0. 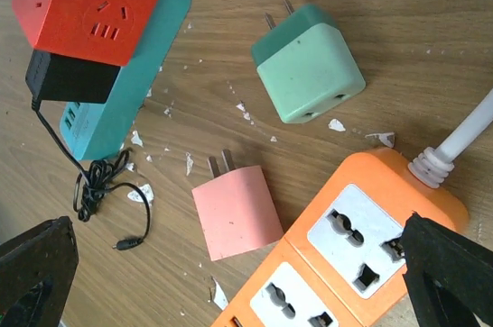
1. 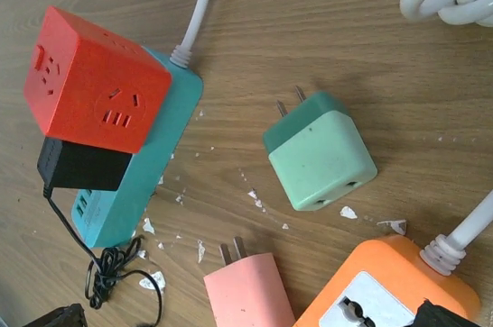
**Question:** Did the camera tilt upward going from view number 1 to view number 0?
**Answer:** No.

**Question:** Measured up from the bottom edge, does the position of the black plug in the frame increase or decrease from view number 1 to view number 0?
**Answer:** Increase.

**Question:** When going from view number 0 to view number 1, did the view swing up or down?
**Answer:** Up.

